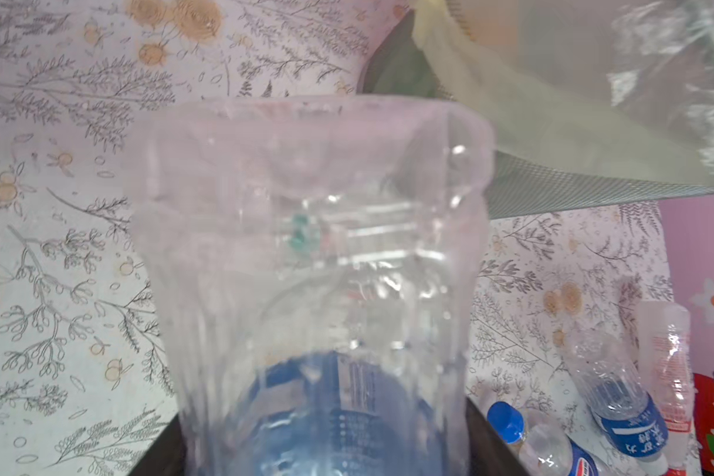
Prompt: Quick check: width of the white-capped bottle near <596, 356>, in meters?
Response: Approximately 0.059 m.

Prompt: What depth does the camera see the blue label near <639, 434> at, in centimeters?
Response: Approximately 42.3 cm.

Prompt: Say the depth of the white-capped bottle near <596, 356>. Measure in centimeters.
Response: Approximately 46.7 cm.

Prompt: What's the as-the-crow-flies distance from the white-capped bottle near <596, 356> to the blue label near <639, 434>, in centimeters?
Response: Approximately 7.7 cm.

